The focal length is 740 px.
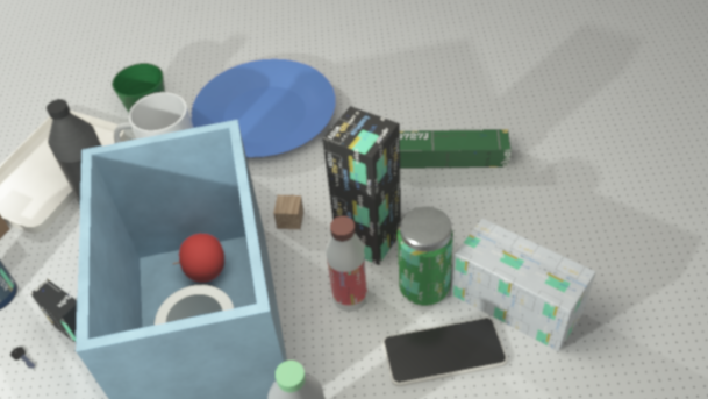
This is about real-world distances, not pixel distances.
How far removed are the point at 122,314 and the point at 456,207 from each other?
1.664ft

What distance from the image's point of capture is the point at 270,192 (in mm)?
1166

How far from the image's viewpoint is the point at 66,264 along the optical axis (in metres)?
1.094

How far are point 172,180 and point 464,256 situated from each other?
399 millimetres

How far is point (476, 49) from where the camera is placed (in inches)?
53.94

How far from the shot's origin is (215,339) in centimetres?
77.4

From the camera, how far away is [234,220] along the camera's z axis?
3.525 ft

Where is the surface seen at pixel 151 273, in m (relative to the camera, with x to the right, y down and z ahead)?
(-0.295, 0.108, 1.070)

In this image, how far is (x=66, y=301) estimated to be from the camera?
3.109ft

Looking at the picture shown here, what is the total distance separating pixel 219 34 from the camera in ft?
4.764

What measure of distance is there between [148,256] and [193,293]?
0.147 m

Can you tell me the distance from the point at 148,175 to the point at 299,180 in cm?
27.6

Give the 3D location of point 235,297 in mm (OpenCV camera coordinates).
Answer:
(-167, 137, 1034)

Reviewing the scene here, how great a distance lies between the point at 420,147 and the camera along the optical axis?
45.49 inches

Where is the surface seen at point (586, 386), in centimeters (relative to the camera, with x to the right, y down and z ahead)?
(28.8, 23.2, 91.7)

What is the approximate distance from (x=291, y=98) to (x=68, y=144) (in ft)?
1.322

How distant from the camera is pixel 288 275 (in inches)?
41.64
